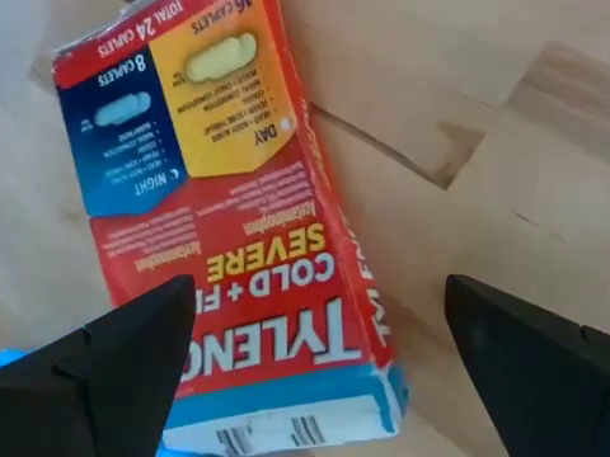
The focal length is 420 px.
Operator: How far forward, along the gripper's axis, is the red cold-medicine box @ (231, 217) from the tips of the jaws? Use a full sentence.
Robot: Depth-wise, along the approach, the red cold-medicine box @ (231, 217) lies in front of the fingers by 8 millimetres.
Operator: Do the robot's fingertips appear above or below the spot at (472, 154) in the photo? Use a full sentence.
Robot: In the photo, the robot's fingertips are below the spot at (472, 154).
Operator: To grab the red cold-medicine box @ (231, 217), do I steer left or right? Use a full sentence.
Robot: In the photo, the red cold-medicine box @ (231, 217) is found to the left of the gripper.
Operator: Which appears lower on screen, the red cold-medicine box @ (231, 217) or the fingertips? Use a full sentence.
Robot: In the photo, the fingertips appear lower than the red cold-medicine box @ (231, 217).
